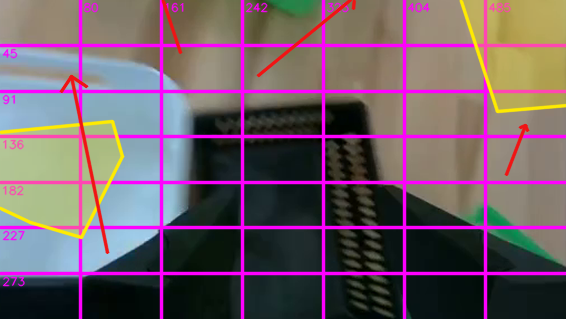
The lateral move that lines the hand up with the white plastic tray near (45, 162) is sixteen centimetres left.
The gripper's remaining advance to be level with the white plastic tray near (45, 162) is eleven centimetres.
